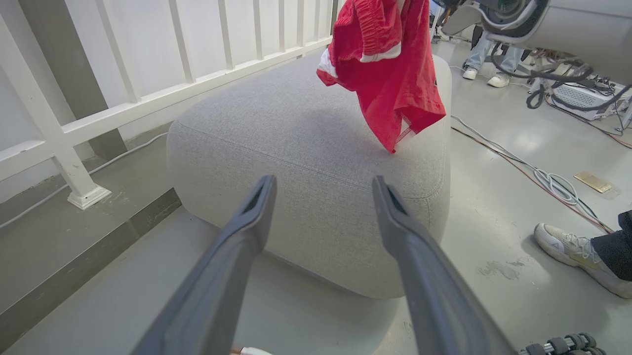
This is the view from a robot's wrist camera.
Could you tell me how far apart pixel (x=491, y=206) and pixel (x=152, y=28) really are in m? 1.306 meters
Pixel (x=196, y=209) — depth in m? 0.506 meters
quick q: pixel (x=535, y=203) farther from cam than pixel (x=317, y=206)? Yes
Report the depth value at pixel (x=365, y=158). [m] 0.365 meters
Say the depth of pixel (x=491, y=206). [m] 0.806 meters
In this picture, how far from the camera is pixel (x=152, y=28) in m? 0.798 meters
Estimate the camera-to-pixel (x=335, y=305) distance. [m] 0.509 meters
